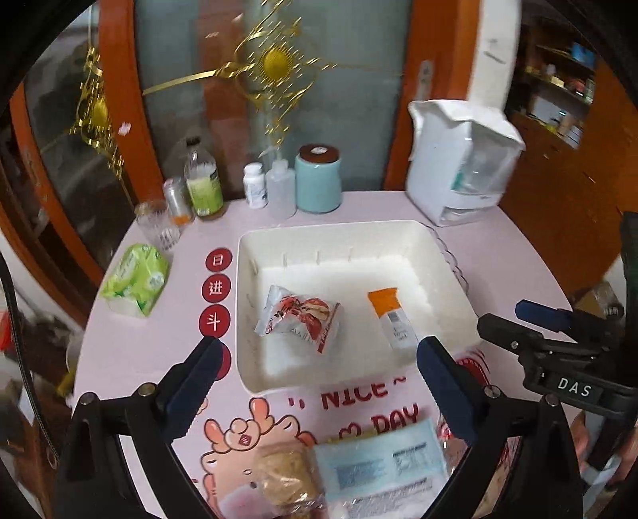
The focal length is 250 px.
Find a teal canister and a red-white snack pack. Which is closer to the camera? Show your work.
Teal canister: pixel (318, 163), depth ≈ 45.5 cm
Red-white snack pack: pixel (311, 317), depth ≈ 31.4 cm
Compare the depths: 31.4 < 45.5
Closer: red-white snack pack
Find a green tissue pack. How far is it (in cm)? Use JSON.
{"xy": [131, 290], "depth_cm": 33.8}
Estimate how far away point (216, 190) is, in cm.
47.5
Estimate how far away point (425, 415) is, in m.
0.275
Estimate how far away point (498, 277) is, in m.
0.443
